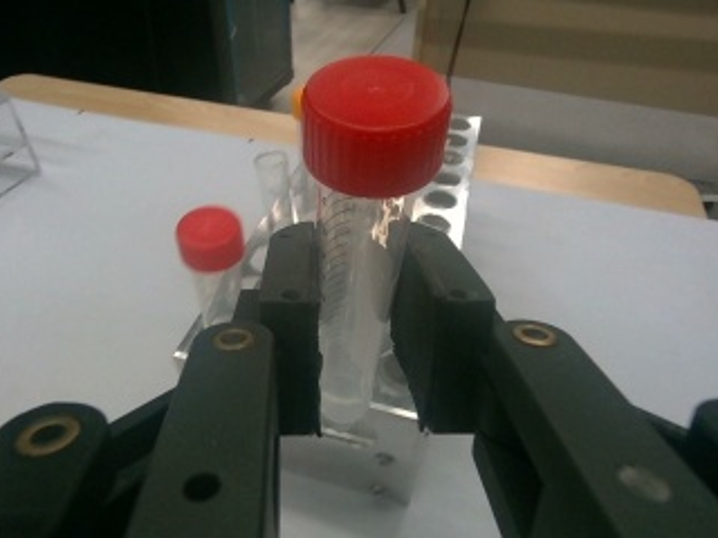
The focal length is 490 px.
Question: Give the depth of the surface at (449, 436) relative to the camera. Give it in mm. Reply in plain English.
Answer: Roughly 248 millimeters.

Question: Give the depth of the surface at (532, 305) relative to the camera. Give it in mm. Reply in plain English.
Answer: Roughly 318 millimeters.

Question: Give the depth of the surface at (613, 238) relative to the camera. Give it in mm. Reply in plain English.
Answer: Roughly 372 millimeters.

